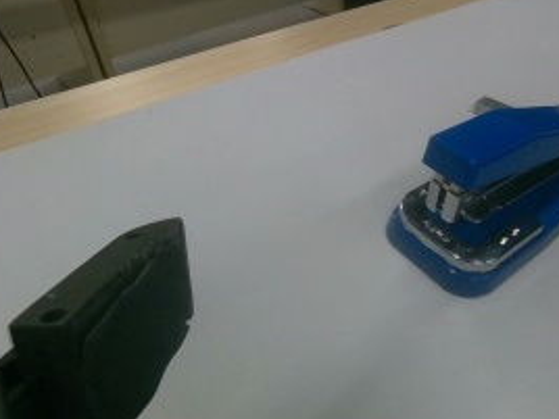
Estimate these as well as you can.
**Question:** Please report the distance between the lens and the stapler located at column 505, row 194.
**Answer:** about 185 mm

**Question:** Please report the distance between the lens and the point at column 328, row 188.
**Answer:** about 237 mm

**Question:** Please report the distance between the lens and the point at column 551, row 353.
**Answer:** about 158 mm

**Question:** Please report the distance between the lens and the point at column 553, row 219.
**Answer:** about 194 mm

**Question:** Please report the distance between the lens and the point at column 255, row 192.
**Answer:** about 240 mm

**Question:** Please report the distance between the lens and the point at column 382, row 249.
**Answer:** about 203 mm

